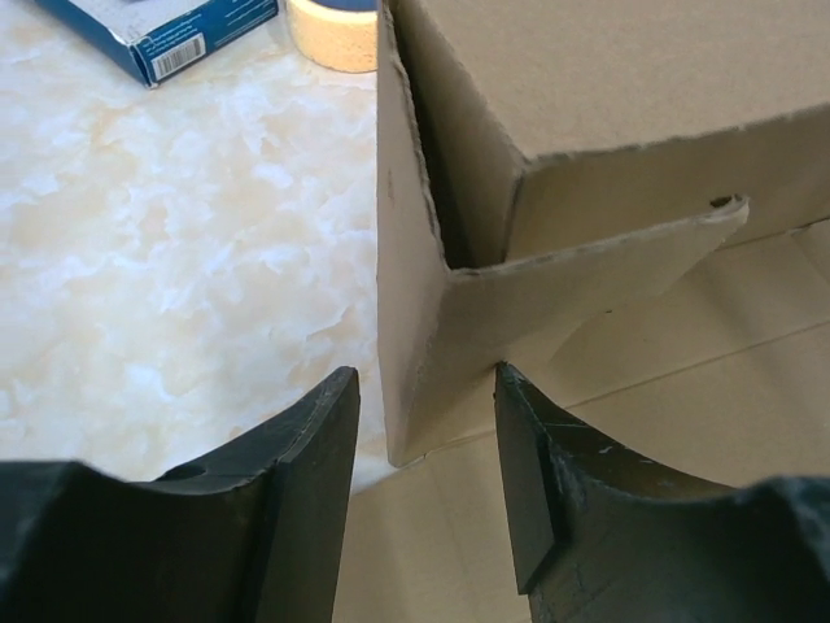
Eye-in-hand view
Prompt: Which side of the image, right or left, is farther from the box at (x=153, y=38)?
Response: right

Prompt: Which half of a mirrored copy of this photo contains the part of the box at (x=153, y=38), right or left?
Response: right

